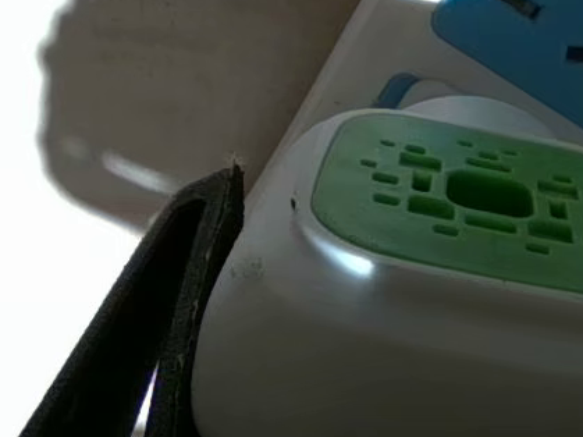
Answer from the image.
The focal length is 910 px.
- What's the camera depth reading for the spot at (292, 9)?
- 169 millimetres
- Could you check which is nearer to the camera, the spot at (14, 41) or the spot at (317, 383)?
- the spot at (317, 383)
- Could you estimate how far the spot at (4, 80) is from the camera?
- 190 millimetres
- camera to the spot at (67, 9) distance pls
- 179 millimetres
